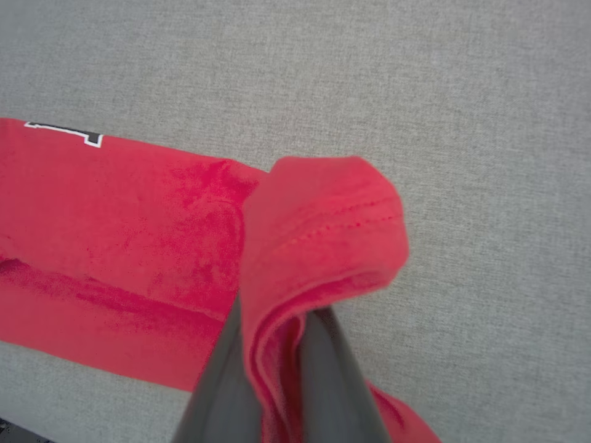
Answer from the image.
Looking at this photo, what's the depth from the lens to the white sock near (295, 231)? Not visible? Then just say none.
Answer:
none
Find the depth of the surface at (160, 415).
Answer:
approx. 169 mm
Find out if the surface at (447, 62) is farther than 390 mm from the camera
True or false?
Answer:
false
